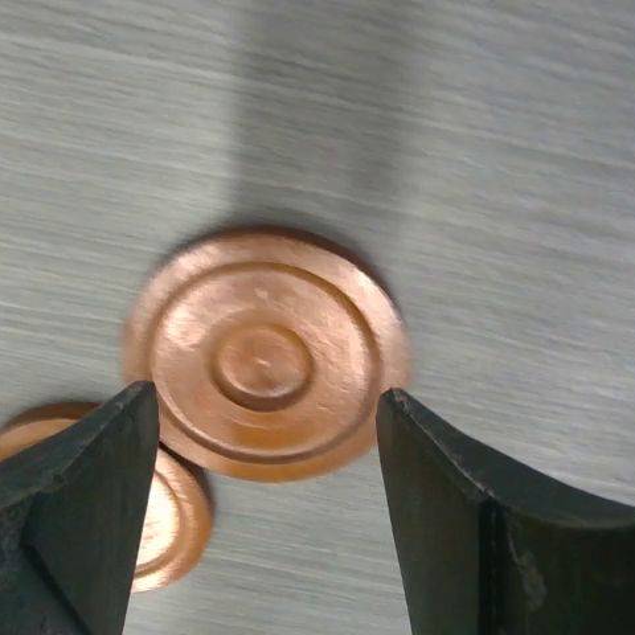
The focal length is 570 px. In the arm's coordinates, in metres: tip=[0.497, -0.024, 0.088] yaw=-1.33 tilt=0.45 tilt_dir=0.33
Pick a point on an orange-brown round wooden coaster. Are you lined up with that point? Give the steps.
Orange-brown round wooden coaster: at (266, 343)
Going straight down, the gripper lands at: (276, 300)
Gap right in the picture ≈ -0.004 m
Gap up in the picture ≈ -0.019 m
Picture right, in the arm's axes = (cos(yaw), sin(yaw)) = (cos(-1.33), sin(-1.33)) = (0.238, -0.971)
Picture up, in the arm's axes = (-sin(yaw), cos(yaw)) = (0.971, 0.238)
Move = gap right × picture right + gap up × picture up = -0.004 × (0.238, -0.971) + (-0.019) × (0.971, 0.238) = (-0.019, -0.001) m
New position = tip + move = (0.497, -0.024) + (-0.019, -0.001) = (0.478, -0.025) m
Length of the move = √((-0.019)² + (-0.001)²) = 0.019 m
Lined up (within 0.02 m)? 0.019 < 0.02, so yes
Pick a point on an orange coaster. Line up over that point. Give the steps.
Orange coaster: at (177, 516)
Going straight down, the gripper lands at: (276, 300)
Gap right in the picture ≈ -0.045 m
Gap up in the picture ≈ -0.107 m
Picture right, in the arm's axes = (cos(yaw), sin(yaw)) = (cos(-1.33), sin(-1.33)) = (0.238, -0.971)
Picture up, in the arm's axes = (-sin(yaw), cos(yaw)) = (0.971, 0.238)
Move = gap right × picture right + gap up × picture up = -0.045 × (0.238, -0.971) + (-0.107) × (0.971, 0.238) = (-0.115, 0.018) m
New position = tip + move = (0.497, -0.024) + (-0.115, 0.018) = (0.382, -0.006) m
Length of the move = √((-0.115)² + 0.018²) = 0.116 m
Lined up before the move (within 0.02 m)? 0.116 ≥ 0.02, so no
